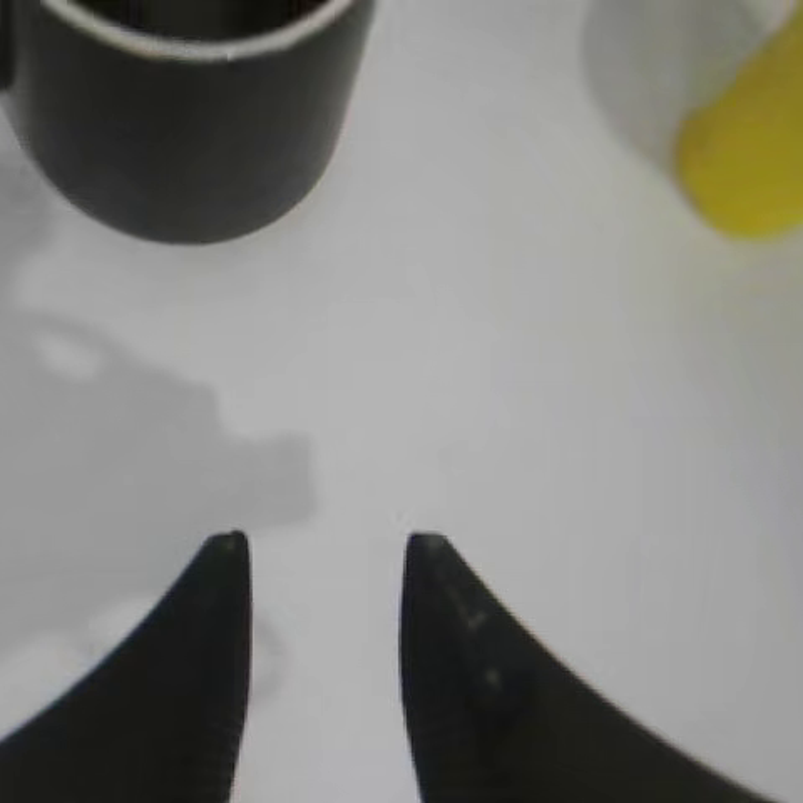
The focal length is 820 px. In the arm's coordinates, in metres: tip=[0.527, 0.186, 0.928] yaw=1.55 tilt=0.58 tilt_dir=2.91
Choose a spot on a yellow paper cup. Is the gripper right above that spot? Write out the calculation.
Yellow paper cup: at (760, 158)
Where the gripper would land: (268, 578)
Error right in the picture ≈ 0.131 m
Error up in the picture ≈ 0.115 m
Picture right, in the arm's axes = (cos(yaw), sin(yaw)) = (cos(1.55), sin(1.55)) = (0.021, 1.000)
Picture up, in the arm's axes = (-sin(yaw), cos(yaw)) = (-1.000, 0.021)
Move = error right × picture right + error up × picture up = 0.131 × (0.021, 1.000) + 0.115 × (-1.000, 0.021) = (-0.112, 0.133) m
New position = tip + move = (0.527, 0.186) + (-0.112, 0.133) = (0.415, 0.319) m
Distance to move = √((-0.112)² + 0.133²) = 0.174 m
Lined up (within 0.02 m)? 0.174 ≥ 0.02, so no
